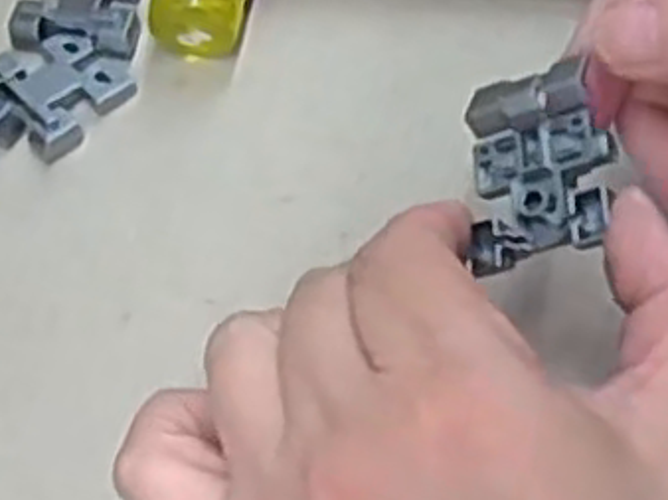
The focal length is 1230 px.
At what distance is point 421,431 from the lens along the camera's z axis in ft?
0.614

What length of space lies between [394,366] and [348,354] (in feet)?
0.038

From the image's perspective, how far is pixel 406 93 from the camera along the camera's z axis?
1.045ft

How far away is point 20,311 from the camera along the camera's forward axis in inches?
11.86

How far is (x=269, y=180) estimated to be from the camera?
31.0cm

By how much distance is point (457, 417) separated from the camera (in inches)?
7.35

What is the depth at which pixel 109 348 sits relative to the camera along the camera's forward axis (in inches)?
11.57

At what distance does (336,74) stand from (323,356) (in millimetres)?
129

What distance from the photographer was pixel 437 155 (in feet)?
1.008

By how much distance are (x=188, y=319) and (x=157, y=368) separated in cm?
1.4

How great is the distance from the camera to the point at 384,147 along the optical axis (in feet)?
1.023

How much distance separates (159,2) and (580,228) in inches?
5.40

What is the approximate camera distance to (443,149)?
1.010ft

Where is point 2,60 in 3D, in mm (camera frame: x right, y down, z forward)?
(-85, -49, 327)

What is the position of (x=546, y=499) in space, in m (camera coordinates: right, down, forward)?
(0.033, 0.038, 0.186)

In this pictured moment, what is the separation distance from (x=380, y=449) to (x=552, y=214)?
79 millimetres

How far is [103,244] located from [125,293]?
1.5 centimetres

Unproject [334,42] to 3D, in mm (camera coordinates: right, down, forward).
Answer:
(1, -55, 328)

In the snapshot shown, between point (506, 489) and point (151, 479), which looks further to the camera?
point (151, 479)
